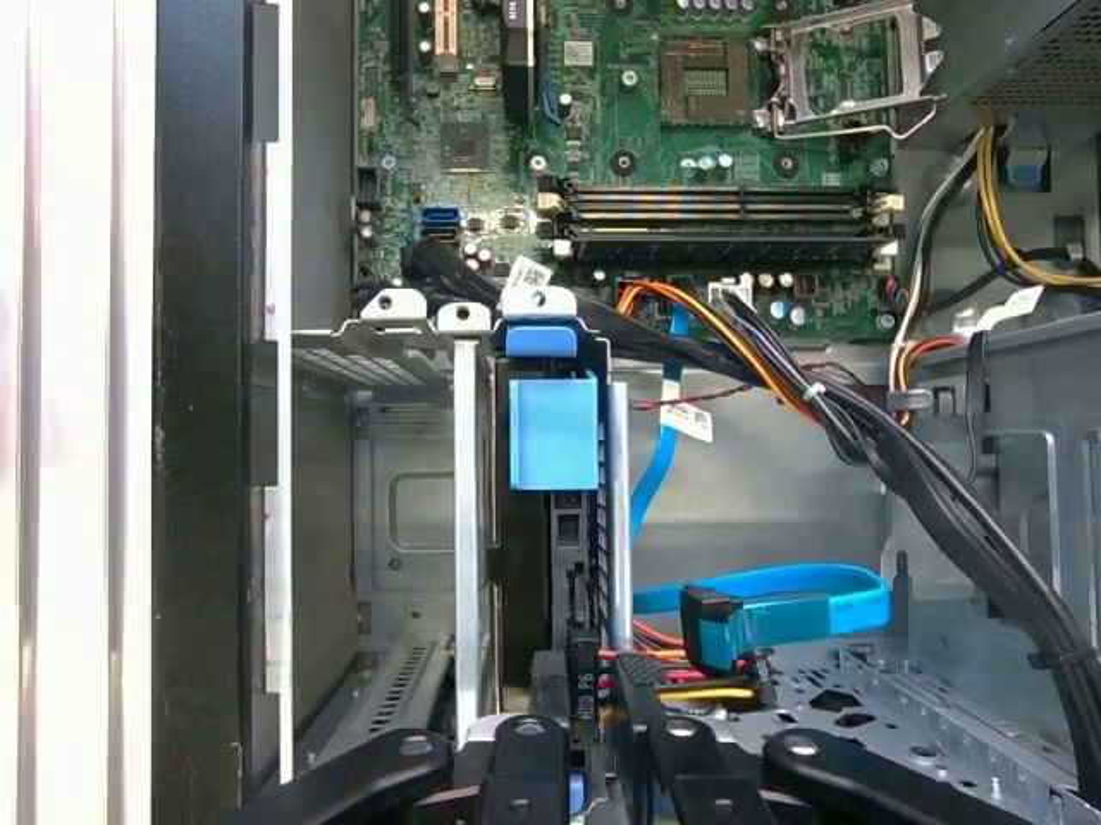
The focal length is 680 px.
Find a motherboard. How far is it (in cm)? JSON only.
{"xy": [587, 138], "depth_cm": 30.7}
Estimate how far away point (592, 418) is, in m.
0.162
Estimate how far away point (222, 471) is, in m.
0.141
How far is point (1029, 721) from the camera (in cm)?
23.5
